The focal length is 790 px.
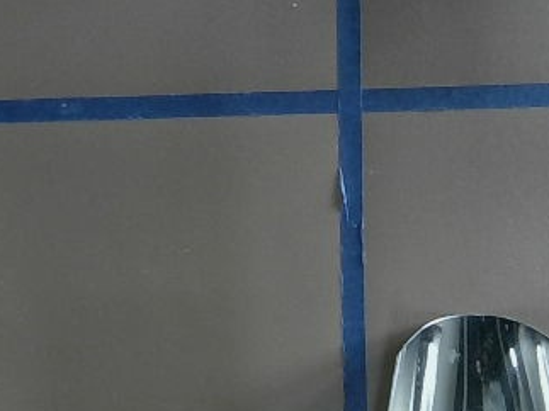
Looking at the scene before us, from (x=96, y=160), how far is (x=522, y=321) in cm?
19.6

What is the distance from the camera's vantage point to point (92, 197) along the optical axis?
0.345 metres

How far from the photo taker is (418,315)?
0.331 m

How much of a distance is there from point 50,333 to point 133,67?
12.1 cm

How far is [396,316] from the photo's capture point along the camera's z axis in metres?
0.332

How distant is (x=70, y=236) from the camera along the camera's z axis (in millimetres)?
345

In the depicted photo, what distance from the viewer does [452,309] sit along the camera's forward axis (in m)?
0.330

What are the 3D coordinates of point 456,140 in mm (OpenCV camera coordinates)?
(77, -28, 333)

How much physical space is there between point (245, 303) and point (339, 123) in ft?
0.286

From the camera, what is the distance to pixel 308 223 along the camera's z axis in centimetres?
33.7

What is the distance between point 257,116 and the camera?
1.116 ft

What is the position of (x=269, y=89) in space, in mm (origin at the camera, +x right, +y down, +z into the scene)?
(-2, -50, 340)

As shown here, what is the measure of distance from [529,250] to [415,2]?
116 mm

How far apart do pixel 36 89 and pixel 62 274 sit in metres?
0.080

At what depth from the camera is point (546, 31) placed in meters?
0.332

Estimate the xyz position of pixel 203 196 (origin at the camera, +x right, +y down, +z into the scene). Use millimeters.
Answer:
(-31, -4, 341)

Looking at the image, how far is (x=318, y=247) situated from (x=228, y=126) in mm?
65

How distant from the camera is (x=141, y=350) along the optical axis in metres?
0.341
